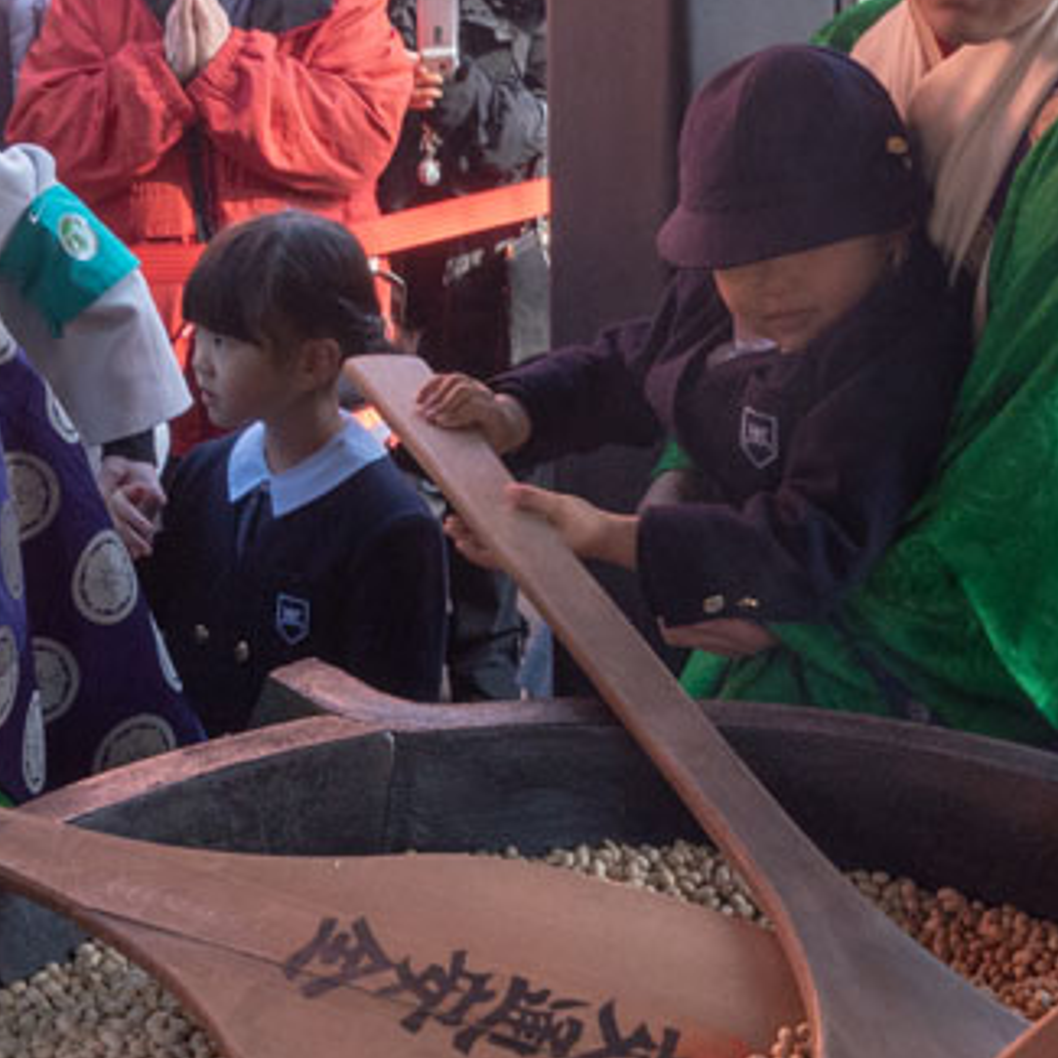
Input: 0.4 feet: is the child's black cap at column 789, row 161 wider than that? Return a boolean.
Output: true
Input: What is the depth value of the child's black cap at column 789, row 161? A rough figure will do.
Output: Roughly 7 feet from the viewpoint.
